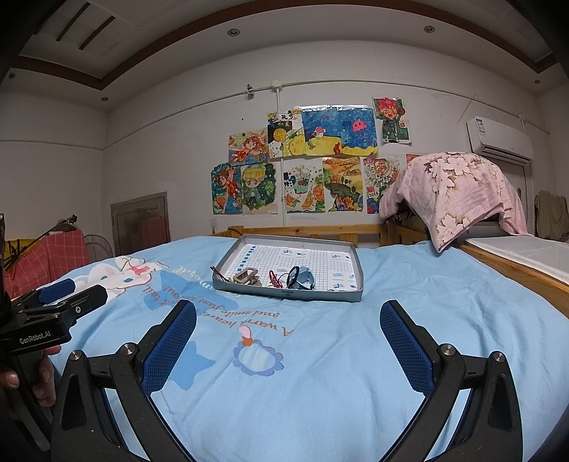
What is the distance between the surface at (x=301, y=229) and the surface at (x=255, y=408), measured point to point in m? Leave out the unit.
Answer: 1.31
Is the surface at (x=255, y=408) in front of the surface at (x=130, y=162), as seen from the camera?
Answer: yep
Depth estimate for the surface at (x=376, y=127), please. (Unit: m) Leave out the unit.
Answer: 1.27
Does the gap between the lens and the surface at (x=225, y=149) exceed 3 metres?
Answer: nope
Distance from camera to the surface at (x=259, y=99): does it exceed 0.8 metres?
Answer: yep
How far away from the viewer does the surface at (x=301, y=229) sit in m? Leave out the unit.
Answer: 1.45
